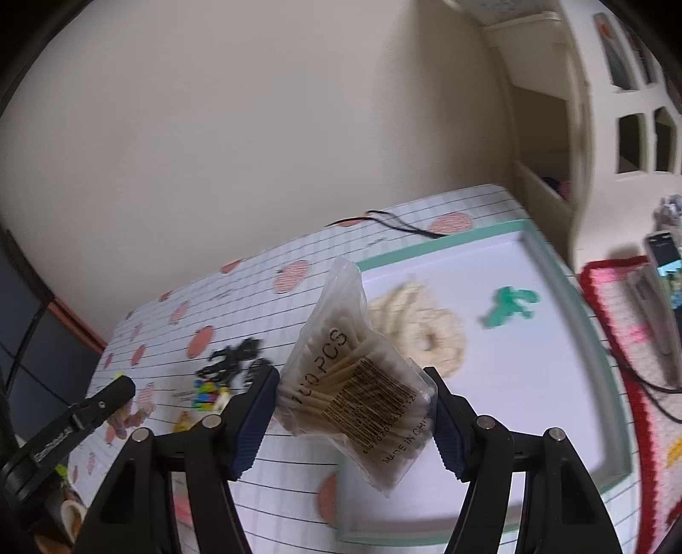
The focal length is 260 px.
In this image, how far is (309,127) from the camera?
1.290ft

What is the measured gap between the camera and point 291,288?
39.4 centimetres

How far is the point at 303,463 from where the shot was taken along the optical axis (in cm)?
21.2

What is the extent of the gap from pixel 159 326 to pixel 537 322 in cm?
72.7

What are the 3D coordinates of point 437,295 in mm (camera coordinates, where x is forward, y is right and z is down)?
(272, 99, -6)

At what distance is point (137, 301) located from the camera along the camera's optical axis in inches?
31.26

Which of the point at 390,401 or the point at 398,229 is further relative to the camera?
the point at 398,229

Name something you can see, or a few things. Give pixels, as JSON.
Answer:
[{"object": "thin black cable", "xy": [405, 229]}, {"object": "green-rimmed white tray", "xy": [588, 324]}, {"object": "red-edged crocheted mat", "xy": [634, 332]}, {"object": "cream coiled rope", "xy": [422, 329]}]

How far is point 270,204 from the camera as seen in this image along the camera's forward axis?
515 mm

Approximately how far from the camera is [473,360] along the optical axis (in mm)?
211

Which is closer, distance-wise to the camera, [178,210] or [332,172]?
[332,172]

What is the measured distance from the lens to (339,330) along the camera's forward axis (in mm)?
102

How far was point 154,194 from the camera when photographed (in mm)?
481

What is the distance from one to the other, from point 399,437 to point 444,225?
1.075 ft

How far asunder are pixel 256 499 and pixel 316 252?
36.9 centimetres

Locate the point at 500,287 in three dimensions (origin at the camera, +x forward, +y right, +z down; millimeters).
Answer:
(242, 163, -14)

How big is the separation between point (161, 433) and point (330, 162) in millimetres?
559
